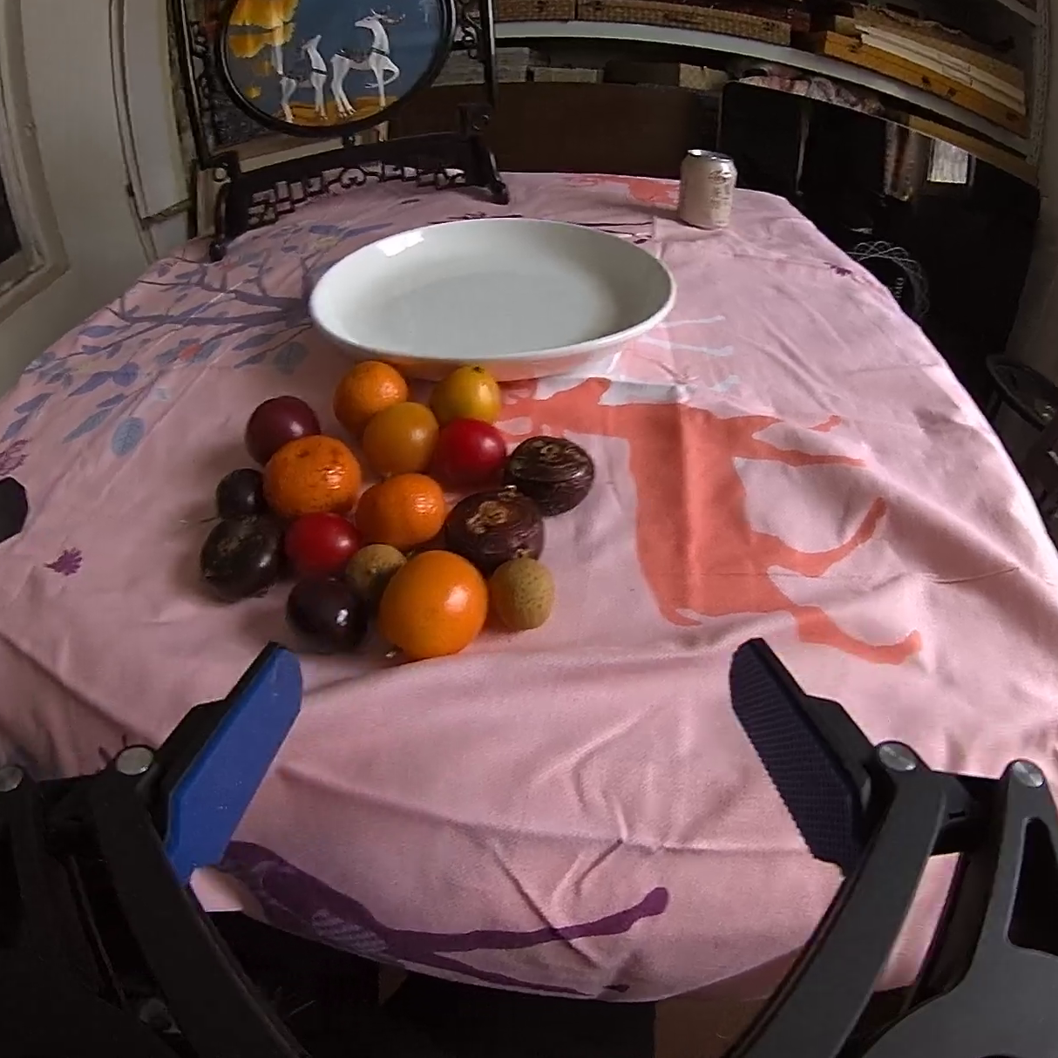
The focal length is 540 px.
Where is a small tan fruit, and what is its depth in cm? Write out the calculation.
Pixel: (523, 586)
Endpoints: (521, 557), (521, 630)
Apparent span = 630 - 557 = 73 px
Physical span ≈ 2.7 cm
Depth = focal length · physical span / apparent span = 540 · 2.7 / 73 = 20.0 cm
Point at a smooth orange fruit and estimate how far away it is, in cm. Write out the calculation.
Pixel: (436, 597)
Endpoints: (402, 650), (467, 561)
Apparent span = √((467 - 402)² + (650 - 561)²) = 110 px
Physical span ≈ 3.8 cm
Depth = focal length · physical span / apparent span = 540 · 3.8 / 110 = 18.7 cm
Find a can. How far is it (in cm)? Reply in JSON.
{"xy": [707, 172], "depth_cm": 49.6}
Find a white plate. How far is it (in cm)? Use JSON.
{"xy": [523, 298], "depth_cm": 38.1}
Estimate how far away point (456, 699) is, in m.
0.168
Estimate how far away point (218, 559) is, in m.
0.199
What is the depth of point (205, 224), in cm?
130.5
